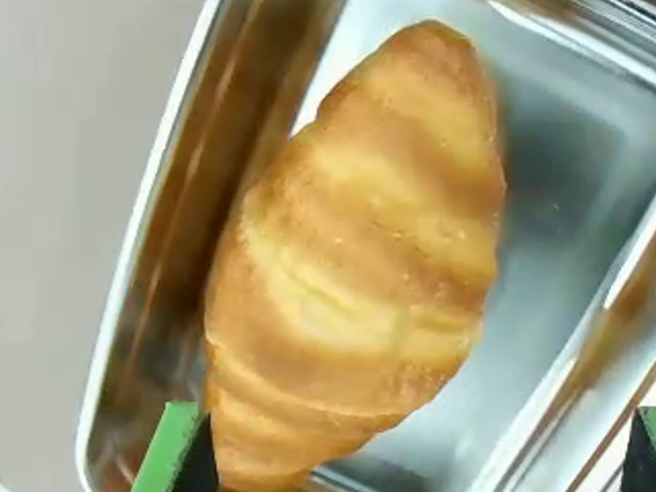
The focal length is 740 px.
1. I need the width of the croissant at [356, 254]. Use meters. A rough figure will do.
I'd estimate 0.07m.
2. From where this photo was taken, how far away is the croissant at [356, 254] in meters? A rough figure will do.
Roughly 0.16m.
